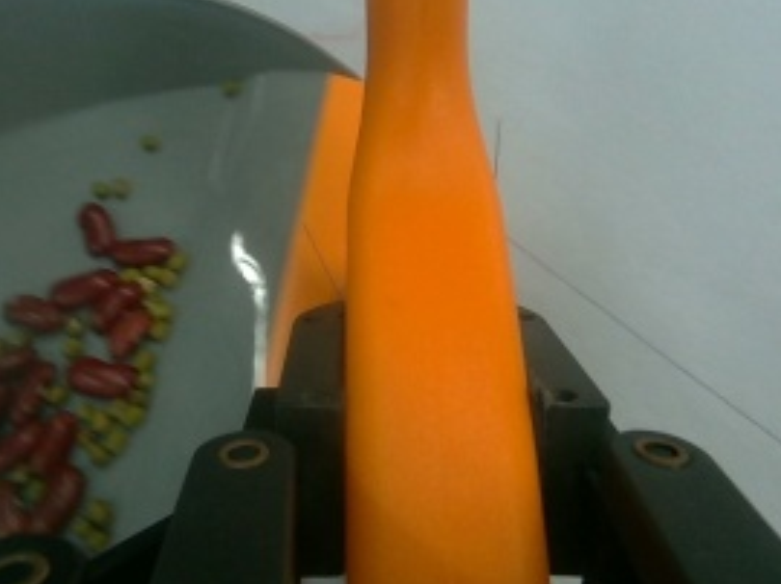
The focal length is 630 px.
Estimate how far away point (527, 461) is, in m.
0.07
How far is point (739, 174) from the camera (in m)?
0.17
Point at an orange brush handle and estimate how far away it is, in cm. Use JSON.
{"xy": [446, 539], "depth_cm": 7.0}
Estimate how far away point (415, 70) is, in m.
0.09
